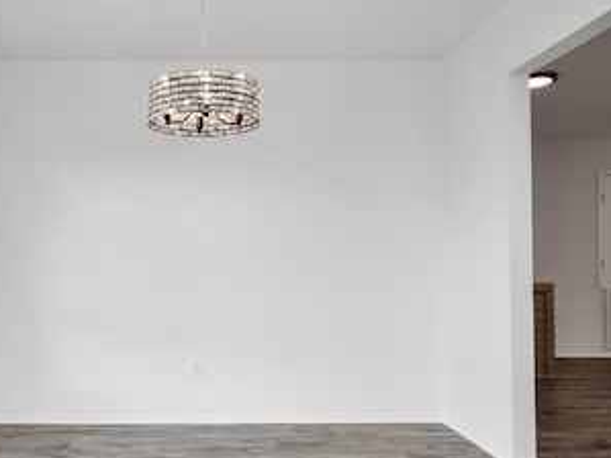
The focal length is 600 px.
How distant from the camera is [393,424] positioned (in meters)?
4.31

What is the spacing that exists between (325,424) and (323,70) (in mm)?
2514

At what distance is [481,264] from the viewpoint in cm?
392

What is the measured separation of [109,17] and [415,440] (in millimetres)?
3210

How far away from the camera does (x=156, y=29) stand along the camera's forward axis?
3.60 meters

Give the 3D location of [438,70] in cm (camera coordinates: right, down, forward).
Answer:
(90, -113, 459)

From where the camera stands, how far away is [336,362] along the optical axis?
171 inches

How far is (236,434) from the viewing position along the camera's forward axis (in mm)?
3907

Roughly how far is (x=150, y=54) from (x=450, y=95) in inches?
82.9

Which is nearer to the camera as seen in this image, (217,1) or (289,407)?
(217,1)

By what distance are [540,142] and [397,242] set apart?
12.4 feet

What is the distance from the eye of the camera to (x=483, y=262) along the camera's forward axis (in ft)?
12.8

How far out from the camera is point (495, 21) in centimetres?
380

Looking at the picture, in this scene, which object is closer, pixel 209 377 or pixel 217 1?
pixel 217 1

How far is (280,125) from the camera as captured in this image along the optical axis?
14.3 ft

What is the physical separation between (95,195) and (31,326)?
104 centimetres

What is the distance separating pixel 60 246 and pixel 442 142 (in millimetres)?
2840

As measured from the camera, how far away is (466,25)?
3.94 metres

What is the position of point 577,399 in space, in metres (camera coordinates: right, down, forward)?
(2.17, 1.42, 5.35)

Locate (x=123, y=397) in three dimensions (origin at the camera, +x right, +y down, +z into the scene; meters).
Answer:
(-1.30, 1.21, 4.05)
